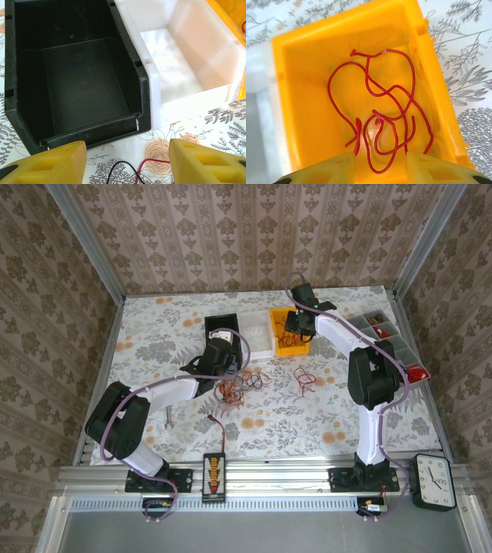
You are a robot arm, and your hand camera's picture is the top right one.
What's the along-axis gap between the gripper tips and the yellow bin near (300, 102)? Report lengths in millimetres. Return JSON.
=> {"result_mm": 49}
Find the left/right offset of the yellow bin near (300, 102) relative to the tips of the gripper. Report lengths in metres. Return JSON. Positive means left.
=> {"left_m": 0.07}
